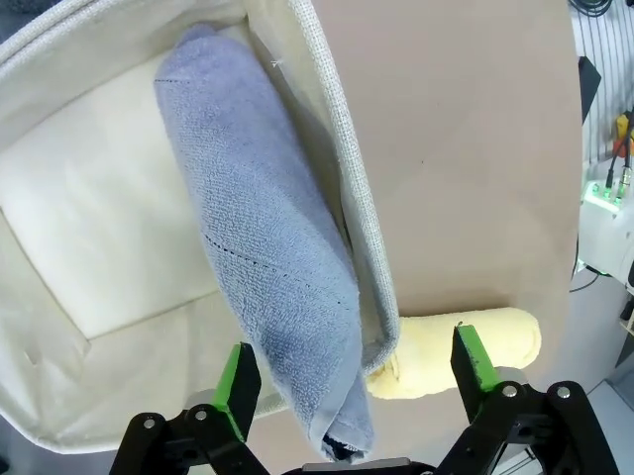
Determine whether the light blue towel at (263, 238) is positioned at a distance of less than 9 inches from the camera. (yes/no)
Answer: yes
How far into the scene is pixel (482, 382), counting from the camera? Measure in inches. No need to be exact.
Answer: 4 inches
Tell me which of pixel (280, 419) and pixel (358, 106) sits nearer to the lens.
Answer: pixel (358, 106)
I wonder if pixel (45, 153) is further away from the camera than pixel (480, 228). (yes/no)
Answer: no
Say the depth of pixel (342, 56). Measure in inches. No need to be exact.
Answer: 10 inches
